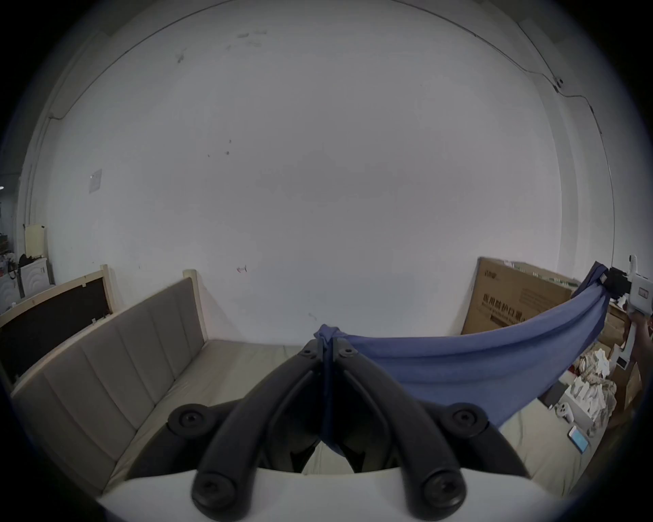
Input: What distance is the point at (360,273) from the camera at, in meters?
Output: 0.881m
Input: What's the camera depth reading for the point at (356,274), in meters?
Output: 0.881m
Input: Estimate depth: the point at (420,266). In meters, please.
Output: 0.891m
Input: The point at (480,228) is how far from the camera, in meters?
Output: 0.864m
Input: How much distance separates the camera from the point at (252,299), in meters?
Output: 0.879m
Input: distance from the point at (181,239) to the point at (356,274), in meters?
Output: 0.892m
